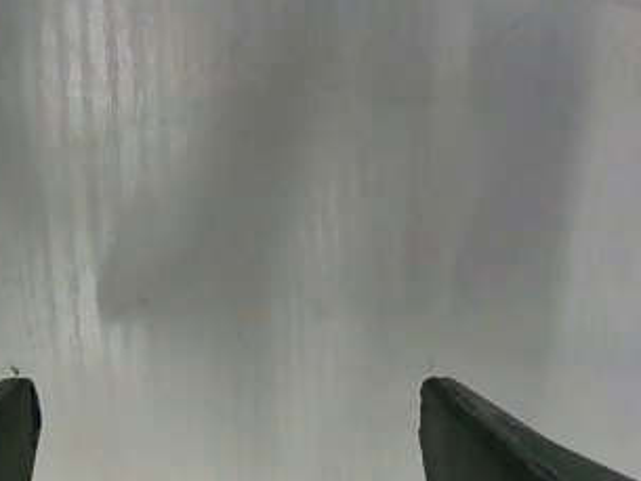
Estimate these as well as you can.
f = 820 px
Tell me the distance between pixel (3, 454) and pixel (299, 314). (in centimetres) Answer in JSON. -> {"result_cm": 6.5}
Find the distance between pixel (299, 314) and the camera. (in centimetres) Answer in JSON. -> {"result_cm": 16.5}
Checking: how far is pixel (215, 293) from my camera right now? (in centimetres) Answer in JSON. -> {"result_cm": 16.4}
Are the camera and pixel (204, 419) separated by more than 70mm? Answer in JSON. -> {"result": true}
